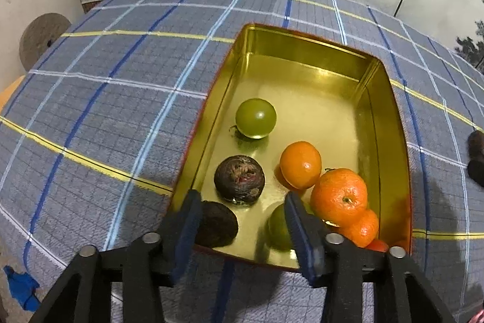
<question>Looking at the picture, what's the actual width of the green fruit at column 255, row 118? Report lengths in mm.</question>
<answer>35 mm</answer>
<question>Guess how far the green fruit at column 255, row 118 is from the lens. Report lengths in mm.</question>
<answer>186 mm</answer>
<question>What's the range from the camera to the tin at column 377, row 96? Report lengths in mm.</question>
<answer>225 mm</answer>
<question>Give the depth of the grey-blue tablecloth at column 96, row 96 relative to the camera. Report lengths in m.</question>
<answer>0.231 m</answer>
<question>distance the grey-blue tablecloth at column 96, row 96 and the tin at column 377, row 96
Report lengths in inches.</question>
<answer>13.5 in</answer>
